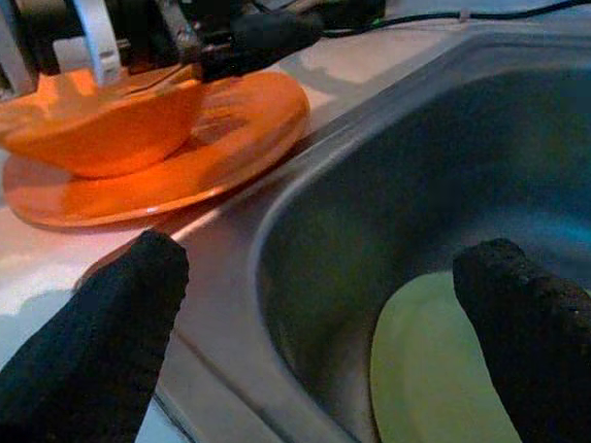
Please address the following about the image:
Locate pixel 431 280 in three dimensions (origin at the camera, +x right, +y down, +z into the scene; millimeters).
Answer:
(124, 54, 376)

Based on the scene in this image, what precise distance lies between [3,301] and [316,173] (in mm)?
190

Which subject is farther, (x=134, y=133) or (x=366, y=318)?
(x=366, y=318)

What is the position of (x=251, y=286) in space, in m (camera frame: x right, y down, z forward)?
(-0.021, 0.031, 0.196)

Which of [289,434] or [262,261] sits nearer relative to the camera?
[289,434]

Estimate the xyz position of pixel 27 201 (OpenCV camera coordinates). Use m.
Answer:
(-0.177, -0.013, 0.274)

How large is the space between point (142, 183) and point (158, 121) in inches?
1.78

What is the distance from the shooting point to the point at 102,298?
73mm

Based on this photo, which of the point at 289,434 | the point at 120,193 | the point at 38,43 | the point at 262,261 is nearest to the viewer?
the point at 289,434

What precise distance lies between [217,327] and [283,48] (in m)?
0.143

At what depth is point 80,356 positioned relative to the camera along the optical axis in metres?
0.061

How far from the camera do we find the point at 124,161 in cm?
26.7

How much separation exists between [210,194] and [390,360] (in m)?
0.200

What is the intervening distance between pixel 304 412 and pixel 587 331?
99 millimetres

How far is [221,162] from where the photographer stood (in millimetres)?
276

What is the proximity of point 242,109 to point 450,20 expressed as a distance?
28.7 cm

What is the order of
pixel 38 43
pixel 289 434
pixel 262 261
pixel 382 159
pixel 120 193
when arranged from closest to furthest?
pixel 289 434
pixel 38 43
pixel 262 261
pixel 120 193
pixel 382 159

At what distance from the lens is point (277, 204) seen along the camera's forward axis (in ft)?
0.813

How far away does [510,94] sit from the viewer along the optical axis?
352mm

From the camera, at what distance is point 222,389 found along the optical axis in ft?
0.485

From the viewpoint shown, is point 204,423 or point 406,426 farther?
point 406,426

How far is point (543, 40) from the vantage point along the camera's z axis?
1.217 ft

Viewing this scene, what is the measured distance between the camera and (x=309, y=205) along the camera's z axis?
267 millimetres
